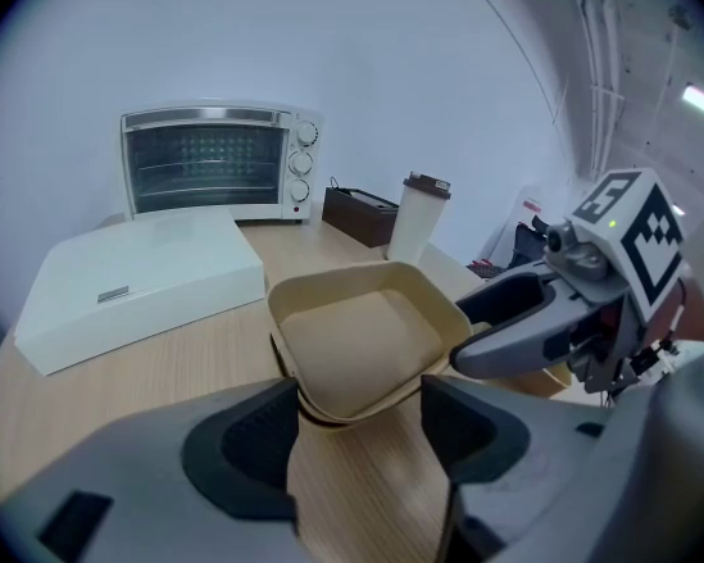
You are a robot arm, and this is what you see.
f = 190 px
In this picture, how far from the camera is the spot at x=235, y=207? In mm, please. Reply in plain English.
Roughly 372mm from the viewpoint.
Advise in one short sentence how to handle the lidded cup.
Grip it gently around its body and keep it upright.
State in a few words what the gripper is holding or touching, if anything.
Apparently the tan open container.
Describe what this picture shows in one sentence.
A gripper's jaws are in front of a tan open container on a wooden table, with another gripper at the right and a white toaster oven, a white box, a dark box and a lidded cup behind.
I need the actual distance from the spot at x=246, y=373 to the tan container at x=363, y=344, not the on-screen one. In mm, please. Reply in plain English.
It comes to 125mm.
